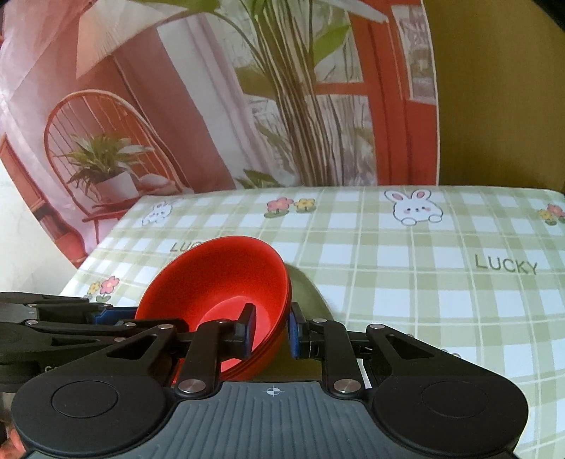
viewer distance to the point at (95, 142) ... 493 mm.
camera depth of the point at (216, 165) ... 516 mm.
the point at (497, 269) distance from viewpoint ... 211 mm.
the point at (476, 186) depth ... 324 mm.
the point at (232, 145) distance to camera ... 469 mm.
direct distance the point at (476, 186)–the point at (95, 142) ... 785 mm.
camera range to the point at (188, 115) ... 429 mm.
the point at (264, 279) camera distance ... 179 mm.
